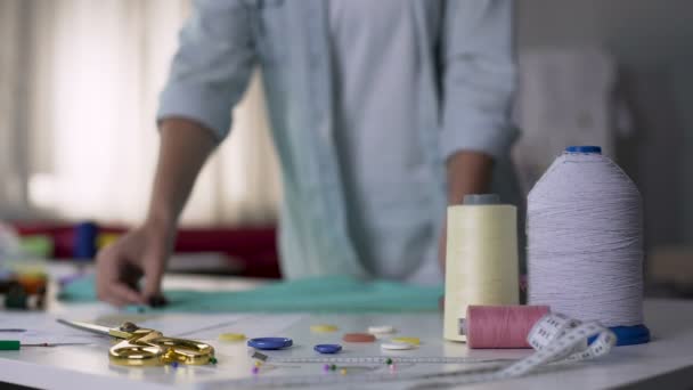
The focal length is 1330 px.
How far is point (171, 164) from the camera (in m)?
1.714
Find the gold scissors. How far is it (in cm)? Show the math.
Location: (147, 346)
Endpoints: (58, 322), (213, 358)
Apparent span = √((213 - 58)² + (358 - 322)²) = 159 px
Physical span ≈ 13.6 cm
Depth = focal length · physical span / apparent span = 1330 · 13.6 / 159 = 113.8 cm
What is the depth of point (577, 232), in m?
1.211
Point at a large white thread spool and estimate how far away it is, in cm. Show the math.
Location: (588, 242)
Endpoints: (570, 148), (620, 344)
Apparent span = √((620 - 570)² + (344 - 148)²) = 202 px
Physical span ≈ 18.5 cm
Depth = focal length · physical span / apparent span = 1330 · 18.5 / 202 = 121.8 cm
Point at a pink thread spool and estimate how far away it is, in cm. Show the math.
Location: (499, 325)
Endpoints: (459, 331), (547, 313)
Apparent span = √((547 - 459)² + (331 - 313)²) = 90 px
Physical span ≈ 8.2 cm
Depth = focal length · physical span / apparent span = 1330 · 8.2 / 90 = 121.2 cm
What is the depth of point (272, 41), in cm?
189.2
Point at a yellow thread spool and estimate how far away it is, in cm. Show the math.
Location: (480, 258)
Endpoints: (464, 340), (491, 194)
Apparent span = √((491 - 464)² + (340 - 194)²) = 148 px
Physical span ≈ 14.2 cm
Depth = focal length · physical span / apparent span = 1330 · 14.2 / 148 = 127.6 cm
